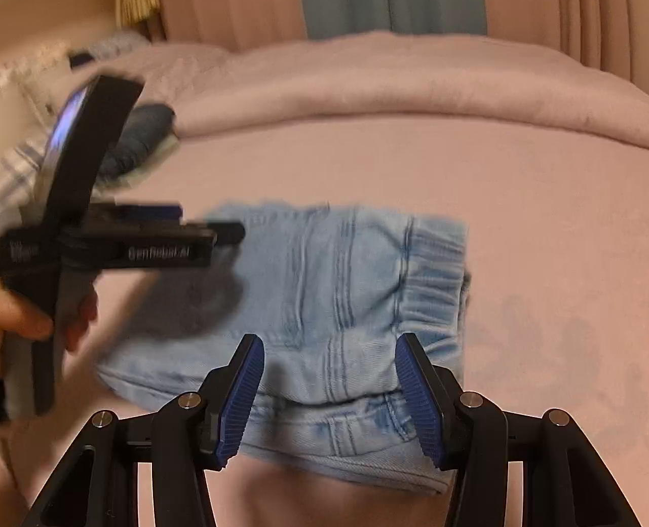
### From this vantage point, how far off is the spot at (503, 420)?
Roughly 6.4 centimetres.

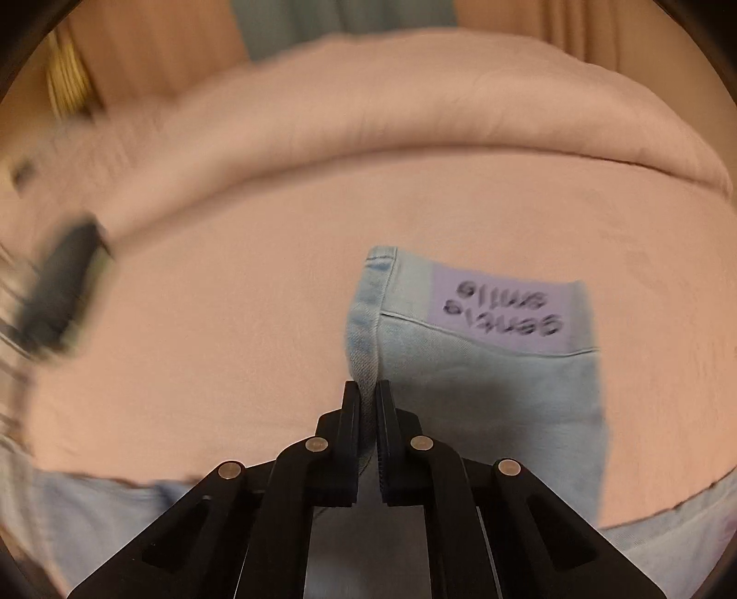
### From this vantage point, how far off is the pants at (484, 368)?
Roughly 12.0 centimetres.

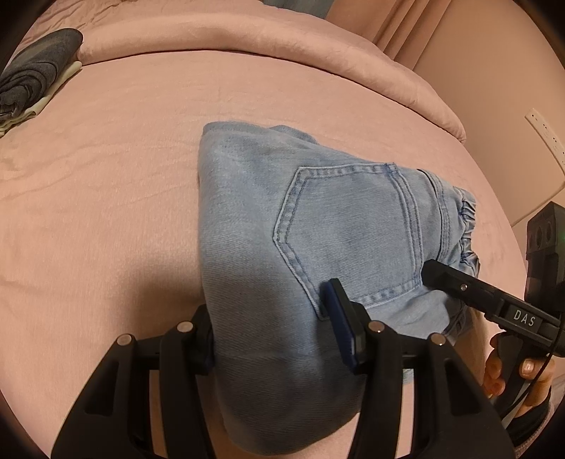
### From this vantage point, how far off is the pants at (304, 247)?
Roughly 12.5 centimetres.

